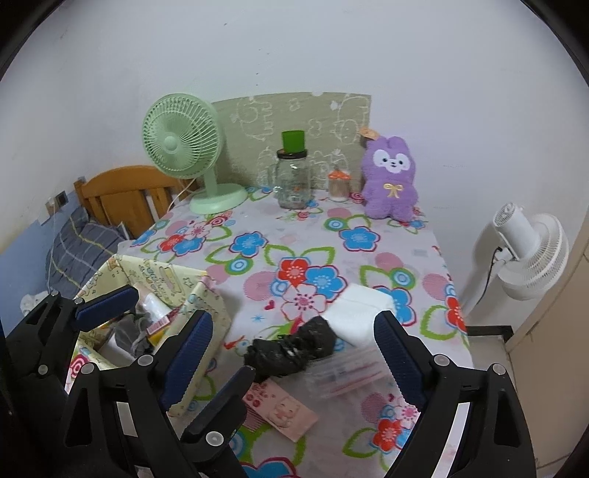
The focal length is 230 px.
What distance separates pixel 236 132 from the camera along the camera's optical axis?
0.589 m

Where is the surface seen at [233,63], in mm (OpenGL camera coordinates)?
(-164, 526, -450)

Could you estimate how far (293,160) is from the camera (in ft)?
1.541

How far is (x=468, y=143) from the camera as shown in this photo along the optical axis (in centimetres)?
43.2

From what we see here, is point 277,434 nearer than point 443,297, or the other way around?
point 277,434

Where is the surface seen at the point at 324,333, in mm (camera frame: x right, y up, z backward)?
(35, -90, -239)

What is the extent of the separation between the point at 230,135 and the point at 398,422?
2.446 ft

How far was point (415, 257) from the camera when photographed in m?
0.384

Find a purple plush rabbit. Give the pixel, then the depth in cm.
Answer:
(389, 177), 45.9 cm

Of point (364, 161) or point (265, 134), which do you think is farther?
point (265, 134)

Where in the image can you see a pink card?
(284, 408)

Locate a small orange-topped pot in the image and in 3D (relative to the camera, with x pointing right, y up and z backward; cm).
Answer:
(339, 186), at (11.6, 16.5, -54.3)

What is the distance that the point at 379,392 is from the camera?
8.14 inches

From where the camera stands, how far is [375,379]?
0.219 metres

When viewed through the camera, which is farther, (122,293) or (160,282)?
(160,282)

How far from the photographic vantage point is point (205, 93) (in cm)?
52.2

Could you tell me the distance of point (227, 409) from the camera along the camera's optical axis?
7.0cm

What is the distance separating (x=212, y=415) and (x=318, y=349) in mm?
187

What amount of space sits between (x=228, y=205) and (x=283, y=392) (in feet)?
1.579

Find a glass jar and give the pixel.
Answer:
(293, 180)

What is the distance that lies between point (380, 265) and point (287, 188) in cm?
27.3

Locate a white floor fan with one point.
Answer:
(530,250)

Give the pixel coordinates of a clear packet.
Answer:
(346, 371)
